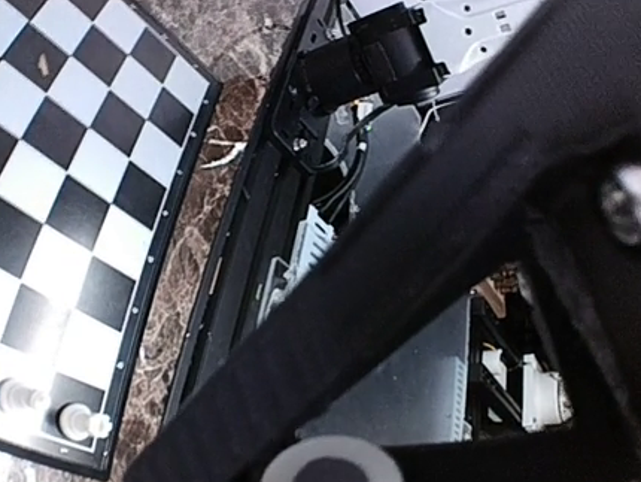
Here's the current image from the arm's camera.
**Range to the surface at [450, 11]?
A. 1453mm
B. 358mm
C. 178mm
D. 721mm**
B.

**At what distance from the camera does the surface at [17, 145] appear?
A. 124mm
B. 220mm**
B.

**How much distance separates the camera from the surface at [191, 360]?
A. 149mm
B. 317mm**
B.

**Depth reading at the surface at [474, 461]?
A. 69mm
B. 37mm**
A.

